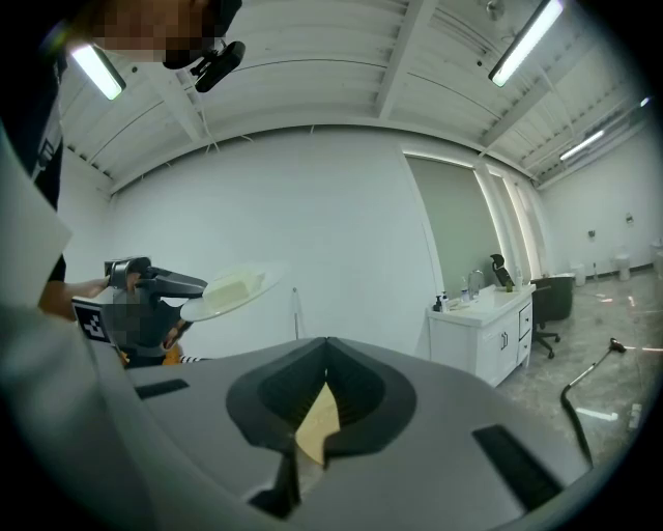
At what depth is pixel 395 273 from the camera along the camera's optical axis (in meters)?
1.166

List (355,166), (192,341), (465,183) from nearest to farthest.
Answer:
(192,341)
(355,166)
(465,183)

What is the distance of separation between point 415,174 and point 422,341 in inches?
69.13

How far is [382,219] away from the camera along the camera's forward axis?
4.075 ft

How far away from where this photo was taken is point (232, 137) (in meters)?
1.241

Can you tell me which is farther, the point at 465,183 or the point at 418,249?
the point at 465,183

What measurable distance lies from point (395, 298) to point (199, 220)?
178.4cm

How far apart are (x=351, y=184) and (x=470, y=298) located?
1464 mm

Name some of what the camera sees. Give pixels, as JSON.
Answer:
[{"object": "plate", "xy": [196, 310]}]

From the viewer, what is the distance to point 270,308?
105.9 cm

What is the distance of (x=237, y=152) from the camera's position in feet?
4.240

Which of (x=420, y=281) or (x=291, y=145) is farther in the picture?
(x=291, y=145)

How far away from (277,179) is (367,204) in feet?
2.674

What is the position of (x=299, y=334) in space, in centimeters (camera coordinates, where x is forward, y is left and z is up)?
(104.0, 21.0, -49.9)

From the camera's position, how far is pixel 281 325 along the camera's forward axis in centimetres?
104.3

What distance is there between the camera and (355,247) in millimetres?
1181

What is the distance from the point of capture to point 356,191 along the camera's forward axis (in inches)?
50.17

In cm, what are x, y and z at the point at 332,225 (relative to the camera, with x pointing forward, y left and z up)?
(120.0, -1.8, 29.6)
